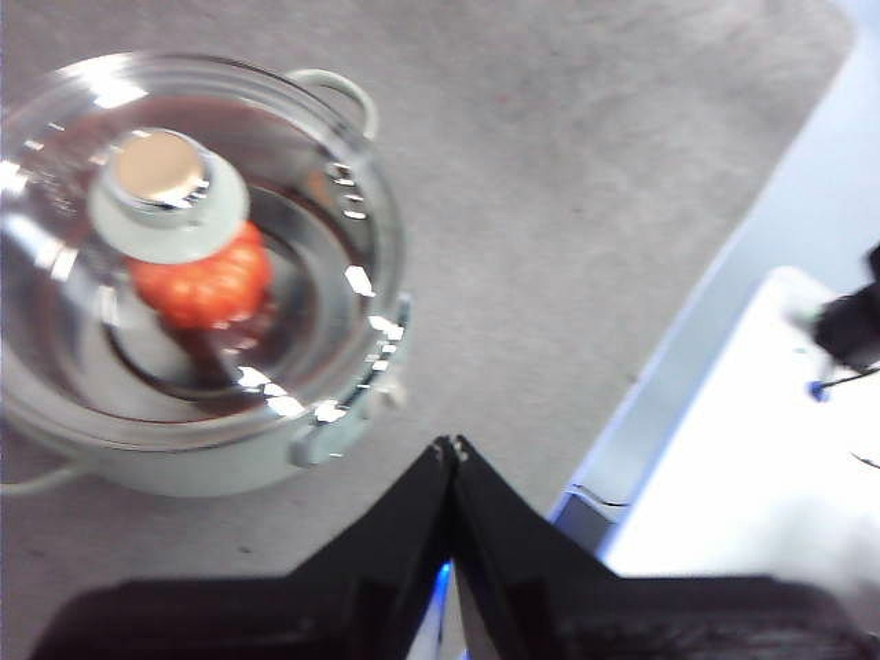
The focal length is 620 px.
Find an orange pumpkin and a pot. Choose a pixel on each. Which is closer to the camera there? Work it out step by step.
Orange pumpkin: at (208, 285), depth ≈ 37.5 cm
Pot: at (222, 455), depth ≈ 31.6 cm
Depths: 31.6 < 37.5
Closer to the camera: pot
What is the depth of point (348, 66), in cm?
58.8
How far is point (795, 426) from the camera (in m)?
0.517
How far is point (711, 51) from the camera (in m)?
0.688
